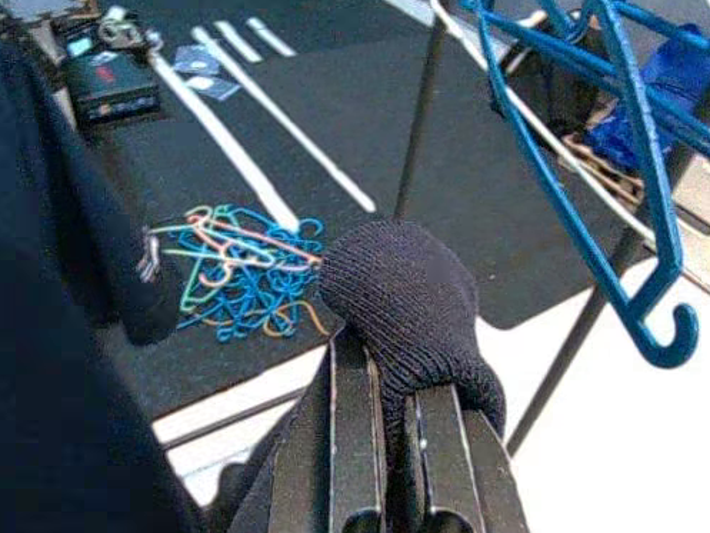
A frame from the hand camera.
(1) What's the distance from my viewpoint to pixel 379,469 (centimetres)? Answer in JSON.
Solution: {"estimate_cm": 7.2}
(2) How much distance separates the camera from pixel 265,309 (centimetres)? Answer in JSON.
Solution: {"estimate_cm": 116.3}
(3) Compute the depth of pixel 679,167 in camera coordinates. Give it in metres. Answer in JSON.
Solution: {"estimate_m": 0.466}
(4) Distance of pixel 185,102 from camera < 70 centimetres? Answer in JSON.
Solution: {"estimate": false}
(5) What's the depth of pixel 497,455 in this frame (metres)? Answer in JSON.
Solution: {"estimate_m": 0.078}
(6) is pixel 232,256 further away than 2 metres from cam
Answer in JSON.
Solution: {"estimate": false}
